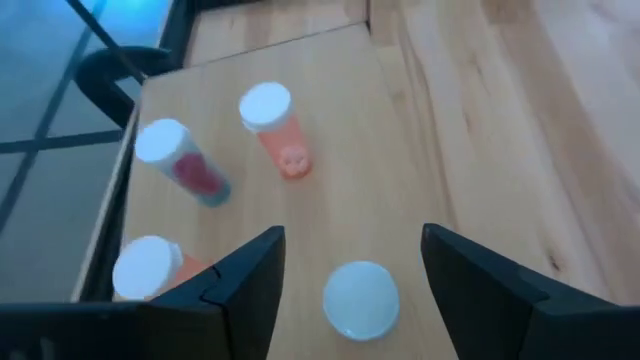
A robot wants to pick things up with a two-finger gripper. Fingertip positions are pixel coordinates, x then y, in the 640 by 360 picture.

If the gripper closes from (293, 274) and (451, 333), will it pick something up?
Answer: Yes

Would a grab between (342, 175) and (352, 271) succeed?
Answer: No

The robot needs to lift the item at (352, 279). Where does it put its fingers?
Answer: [[311, 332], [416, 284]]

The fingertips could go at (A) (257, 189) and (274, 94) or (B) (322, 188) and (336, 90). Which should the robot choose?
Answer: A

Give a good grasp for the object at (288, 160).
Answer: [[242, 155], [318, 119]]

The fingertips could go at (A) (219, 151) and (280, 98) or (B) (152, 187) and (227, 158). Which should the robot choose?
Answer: B

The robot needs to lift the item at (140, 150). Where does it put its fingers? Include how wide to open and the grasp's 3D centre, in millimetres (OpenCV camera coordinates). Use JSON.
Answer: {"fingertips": [[156, 198], [220, 139]], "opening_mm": 49, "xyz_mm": [-78, -9, 188]}

